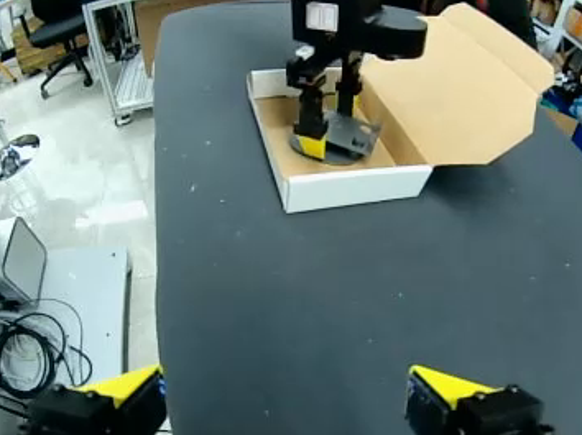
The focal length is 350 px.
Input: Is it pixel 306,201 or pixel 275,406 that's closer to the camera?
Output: pixel 275,406
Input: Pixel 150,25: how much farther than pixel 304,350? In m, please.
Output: 1.198 m
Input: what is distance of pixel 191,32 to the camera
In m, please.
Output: 0.594 m
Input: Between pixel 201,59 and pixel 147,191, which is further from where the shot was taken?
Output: pixel 147,191
